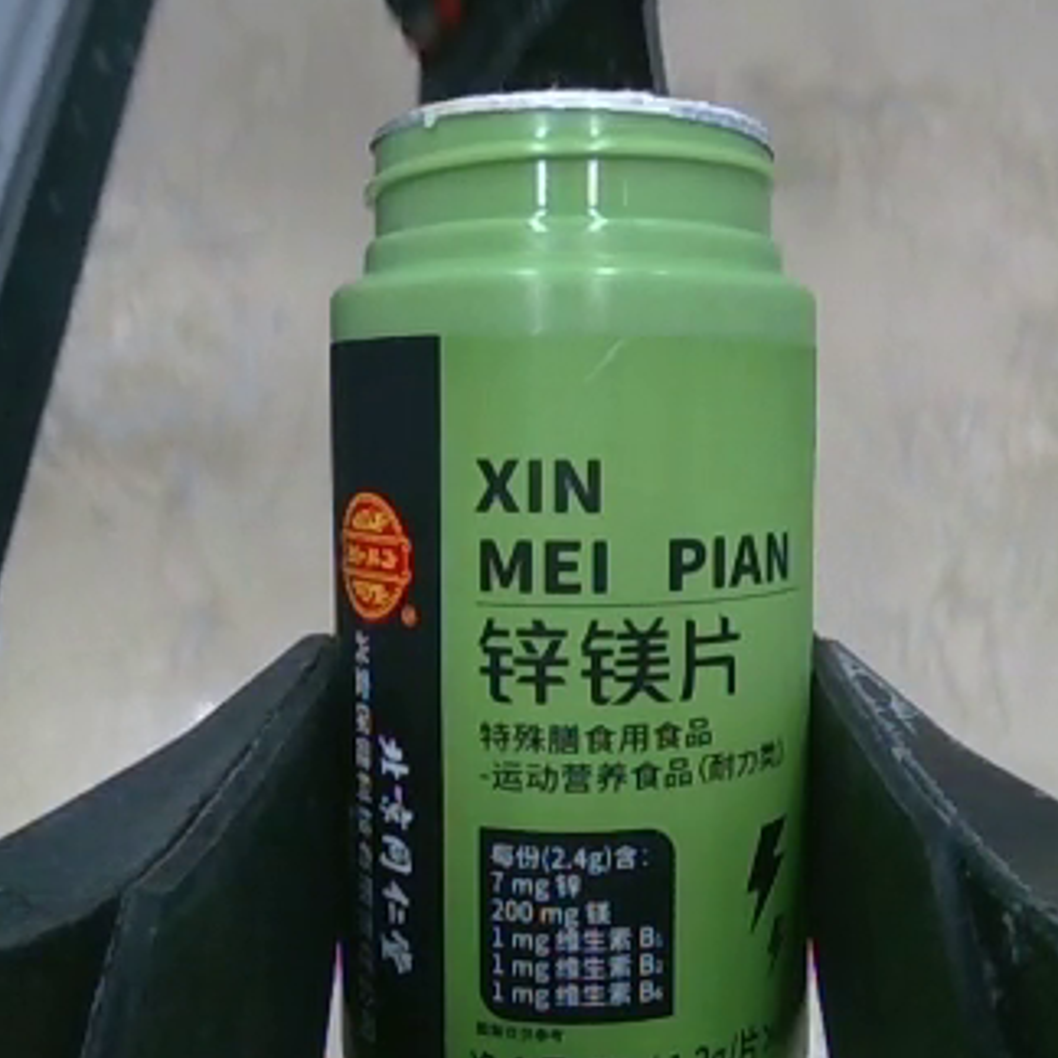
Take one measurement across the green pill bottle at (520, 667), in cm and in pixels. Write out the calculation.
Physical span ~ 4.3 cm
Edge pixels: (347, 667), (808, 667)
Apparent span = 808 - 347 = 461 px
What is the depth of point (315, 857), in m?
0.119
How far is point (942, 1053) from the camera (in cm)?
8.7
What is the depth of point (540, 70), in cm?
32.9
